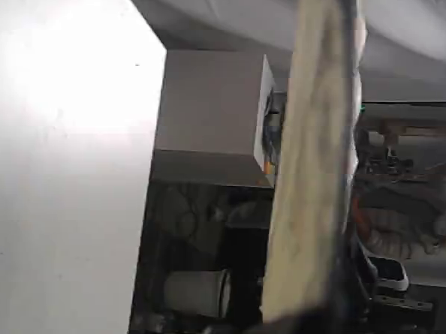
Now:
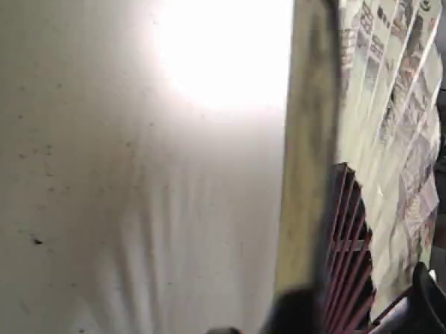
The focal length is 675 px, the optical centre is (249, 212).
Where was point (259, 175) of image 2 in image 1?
[20, 189]
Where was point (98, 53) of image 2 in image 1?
out of view
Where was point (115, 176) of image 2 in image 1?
out of view
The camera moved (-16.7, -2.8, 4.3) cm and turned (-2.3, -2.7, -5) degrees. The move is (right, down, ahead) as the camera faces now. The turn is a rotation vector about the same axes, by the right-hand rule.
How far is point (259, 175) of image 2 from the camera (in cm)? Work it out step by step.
Match in image 1: (20, 189)
Lens distortion: small
With the camera's turn undone = (20, 189) rotated by (2.3, 2.7, 5) degrees = (58, 144)
Parallax in x = 58 - 259 = -201 px
Pixels from centre = 58 - 249 = -191 px
Depth = (focal length · move right - pixels from centre · move ahead) / parallax = (675 · (-16.7) - (-191) · 4.3) / (-201) = (-11272.5 - (-821.3)) / (-201) = -10451.2 / (-201) = 52.0 cm
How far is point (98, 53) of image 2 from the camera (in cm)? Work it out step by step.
Match in image 1: out of view, so can't triangulate
Depth by eye ≈ 26.3 cm
